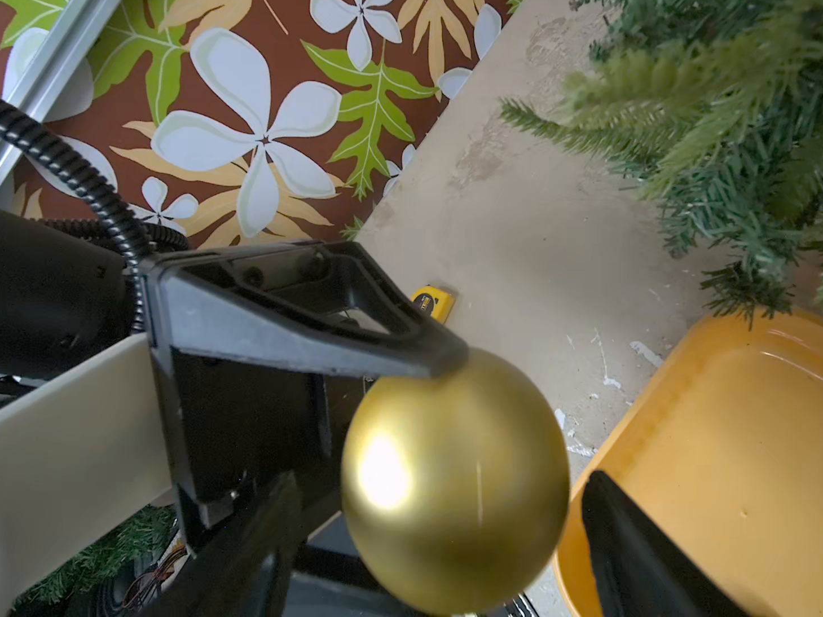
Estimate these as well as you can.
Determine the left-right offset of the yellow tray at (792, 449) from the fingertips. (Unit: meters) Approximately 0.250m right.
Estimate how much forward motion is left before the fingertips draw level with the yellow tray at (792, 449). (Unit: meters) 0.130m along the approach axis.
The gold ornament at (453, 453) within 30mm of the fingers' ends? Yes.
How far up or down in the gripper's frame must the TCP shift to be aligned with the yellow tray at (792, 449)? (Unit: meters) It's 0.134m down.
